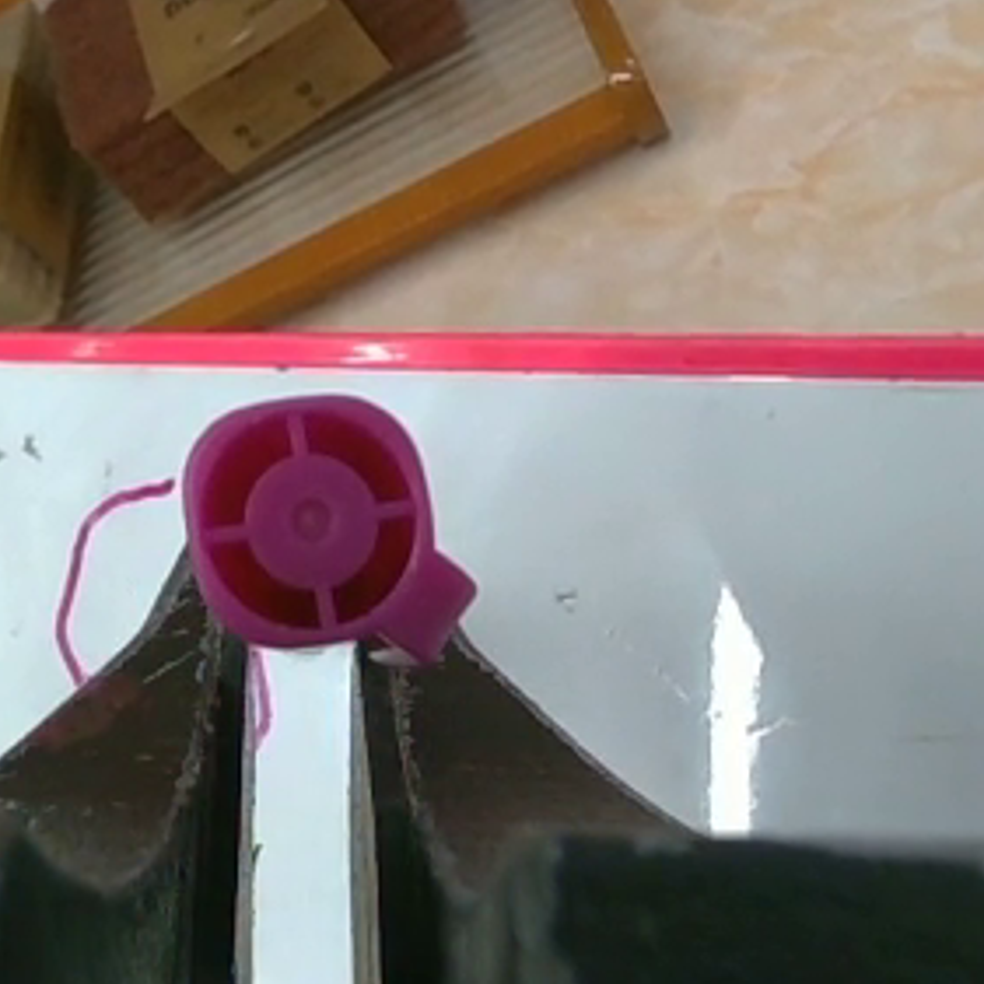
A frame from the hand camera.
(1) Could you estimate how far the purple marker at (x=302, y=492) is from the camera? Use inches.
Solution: 3.8 inches.
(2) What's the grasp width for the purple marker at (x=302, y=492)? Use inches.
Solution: Roughly 0.7 inches.
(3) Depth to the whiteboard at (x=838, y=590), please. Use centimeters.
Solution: That's 18.8 centimeters.
